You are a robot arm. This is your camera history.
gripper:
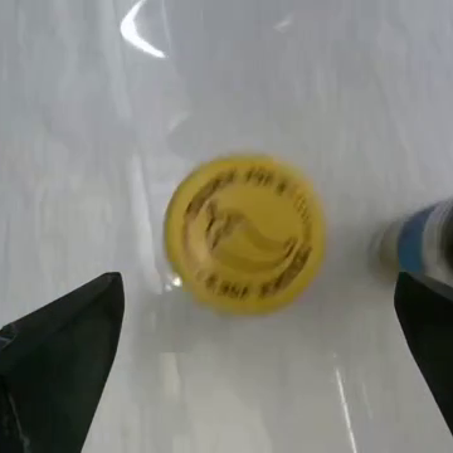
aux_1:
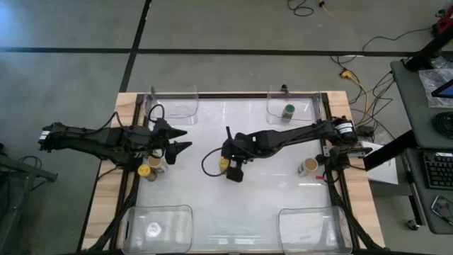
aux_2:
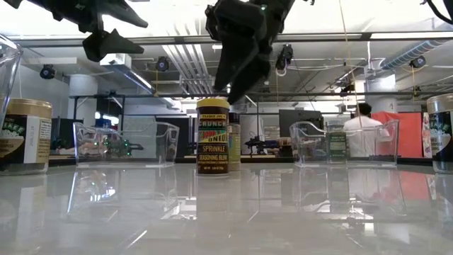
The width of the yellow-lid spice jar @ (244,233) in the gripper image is 4.7 cm.
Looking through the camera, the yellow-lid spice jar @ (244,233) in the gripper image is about 11.7 cm away.
